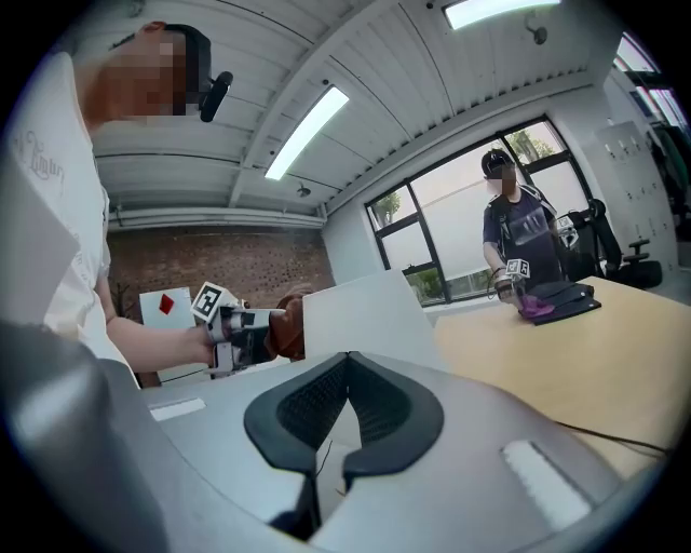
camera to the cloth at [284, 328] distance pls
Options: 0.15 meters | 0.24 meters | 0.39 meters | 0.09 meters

0.24 meters

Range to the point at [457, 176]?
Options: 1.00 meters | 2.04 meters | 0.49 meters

2.04 meters

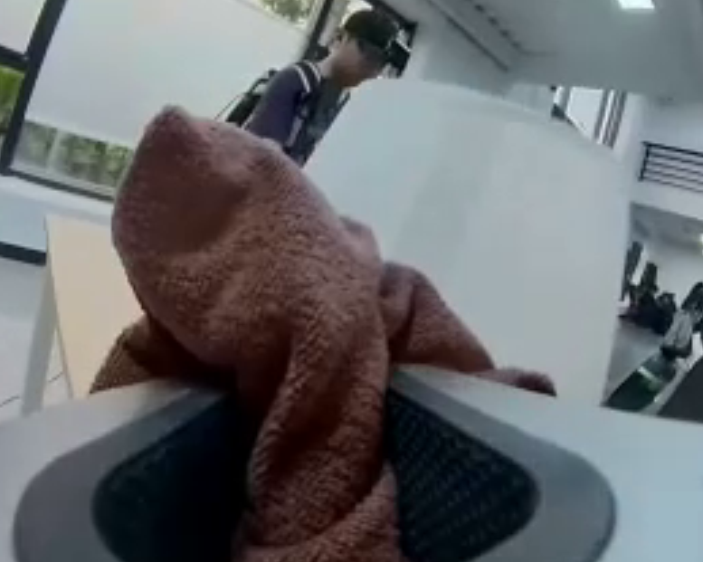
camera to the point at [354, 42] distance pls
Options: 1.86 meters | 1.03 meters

1.03 meters

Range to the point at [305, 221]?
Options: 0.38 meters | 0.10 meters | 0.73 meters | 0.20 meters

0.10 meters

